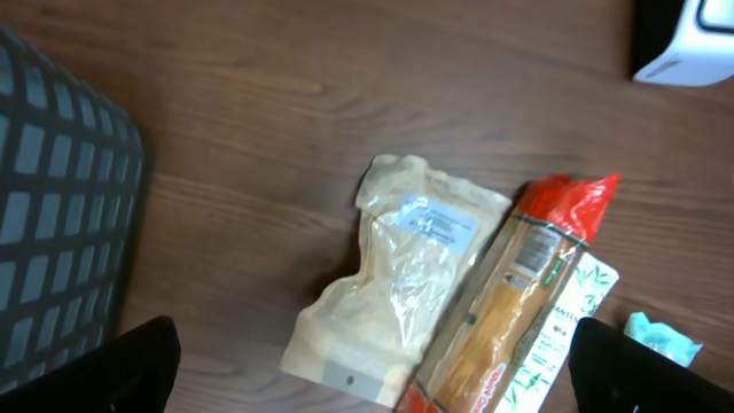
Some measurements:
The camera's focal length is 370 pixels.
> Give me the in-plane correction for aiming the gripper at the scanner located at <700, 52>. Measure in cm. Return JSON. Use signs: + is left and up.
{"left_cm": -29.3, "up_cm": 5.2}
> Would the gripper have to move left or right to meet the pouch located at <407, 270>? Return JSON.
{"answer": "right"}
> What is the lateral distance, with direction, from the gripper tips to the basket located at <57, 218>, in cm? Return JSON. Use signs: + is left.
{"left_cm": 18.1}
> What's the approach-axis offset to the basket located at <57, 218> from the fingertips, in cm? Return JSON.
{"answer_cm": 11.9}
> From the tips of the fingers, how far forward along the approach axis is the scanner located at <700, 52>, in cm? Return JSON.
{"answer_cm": 28.3}
